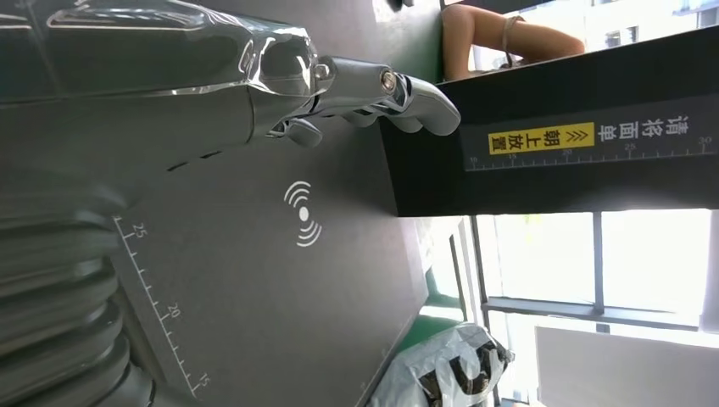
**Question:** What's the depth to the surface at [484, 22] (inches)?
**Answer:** Approximately 27.4 inches

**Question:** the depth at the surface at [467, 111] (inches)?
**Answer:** Approximately 14.6 inches

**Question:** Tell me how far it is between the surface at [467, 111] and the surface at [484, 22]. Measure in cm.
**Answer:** Approximately 43.5 centimetres

